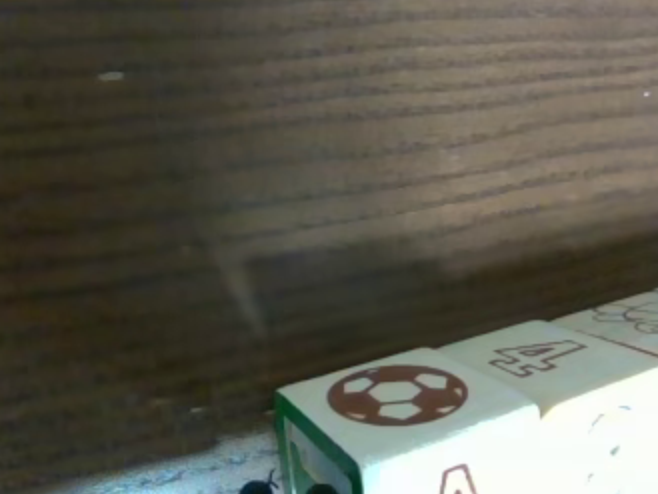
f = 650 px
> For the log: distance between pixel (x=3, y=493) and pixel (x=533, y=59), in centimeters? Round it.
12 cm
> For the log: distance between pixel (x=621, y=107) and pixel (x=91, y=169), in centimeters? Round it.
10 cm
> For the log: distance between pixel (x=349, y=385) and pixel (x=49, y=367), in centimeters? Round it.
5 cm
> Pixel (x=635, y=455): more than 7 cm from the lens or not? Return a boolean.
true
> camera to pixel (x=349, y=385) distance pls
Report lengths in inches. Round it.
4 in
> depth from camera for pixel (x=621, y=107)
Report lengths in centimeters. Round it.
14 cm
